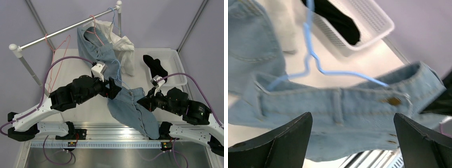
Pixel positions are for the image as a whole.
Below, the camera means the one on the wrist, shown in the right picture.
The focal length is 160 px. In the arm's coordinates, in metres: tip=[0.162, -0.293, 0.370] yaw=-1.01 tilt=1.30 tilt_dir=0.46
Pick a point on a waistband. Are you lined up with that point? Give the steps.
Waistband: at (348, 108)
Where the gripper would land, going straight down: (315, 149)
Error right in the image ~ 0.012 m
Error up in the image ~ 0.033 m
Image right, in the arm's axes = (cos(yaw), sin(yaw)) = (cos(-1.01), sin(-1.01)) = (0.532, -0.847)
Image up, in the arm's axes = (-sin(yaw), cos(yaw)) = (0.847, 0.532)
Move = error right * image right + error up * image up = 0.012 * (0.532, -0.847) + 0.033 * (0.847, 0.532) = (0.034, 0.007) m
New position = tip + move = (0.162, -0.293) + (0.034, 0.007) = (0.196, -0.286) m
Distance to move = sqrt(0.034**2 + 0.007**2) = 0.035 m
Lined up (within 0.02 m)? 0.035 >= 0.02, so no
